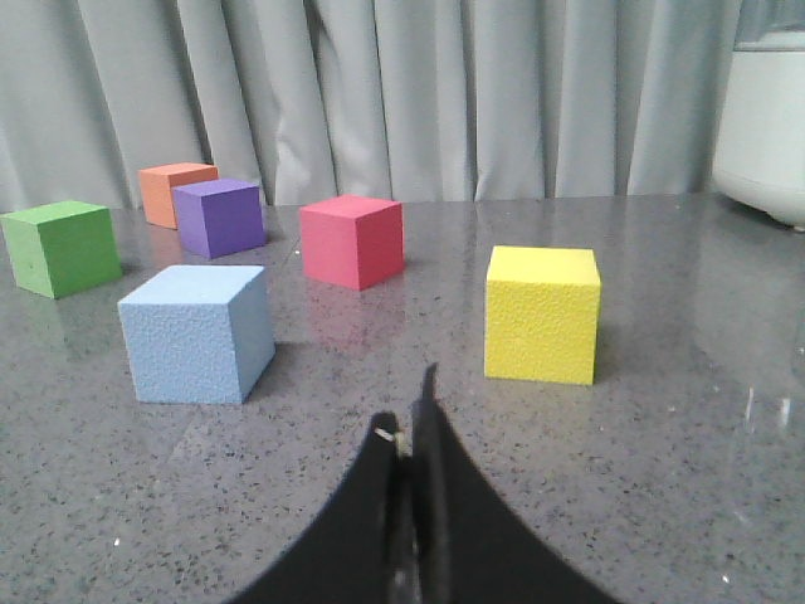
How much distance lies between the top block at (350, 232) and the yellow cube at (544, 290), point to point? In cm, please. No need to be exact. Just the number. 19
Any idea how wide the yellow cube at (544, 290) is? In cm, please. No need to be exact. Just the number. 6
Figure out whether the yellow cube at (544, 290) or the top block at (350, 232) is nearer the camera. yellow cube
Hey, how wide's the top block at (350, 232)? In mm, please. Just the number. 84
